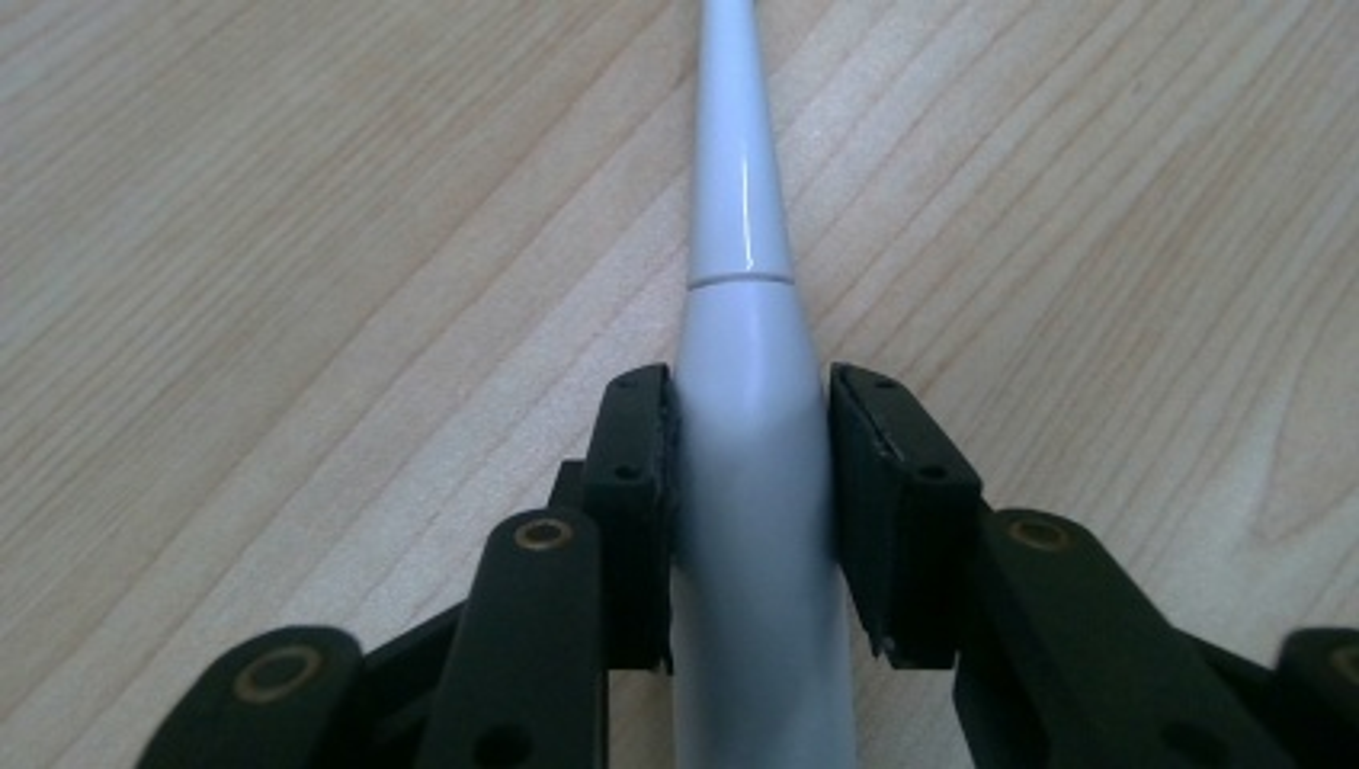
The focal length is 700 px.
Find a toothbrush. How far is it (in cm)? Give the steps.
Location: (761, 632)
Opposite edges: (679, 387), (820, 382)
Size in the image = sqrt((820 - 679)**2 + (387 - 382)**2) = 141 px
True size ~ 1.8 cm
Distance from the camera = focal length * true size / size in the image = 700 * 1.8 / 141 = 8.9 cm
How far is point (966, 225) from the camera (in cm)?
11.5
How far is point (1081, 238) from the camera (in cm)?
11.4
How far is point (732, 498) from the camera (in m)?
0.086
